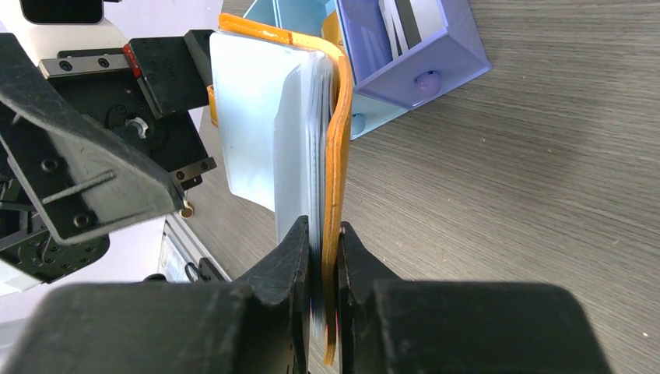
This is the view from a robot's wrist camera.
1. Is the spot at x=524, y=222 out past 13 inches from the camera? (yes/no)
No.
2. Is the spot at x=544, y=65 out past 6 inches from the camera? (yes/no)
Yes.
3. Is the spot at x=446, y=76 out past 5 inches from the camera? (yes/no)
Yes.
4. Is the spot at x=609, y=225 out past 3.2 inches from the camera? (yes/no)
Yes.
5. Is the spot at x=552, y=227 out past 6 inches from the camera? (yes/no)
Yes.
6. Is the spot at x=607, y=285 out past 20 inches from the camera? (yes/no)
No.
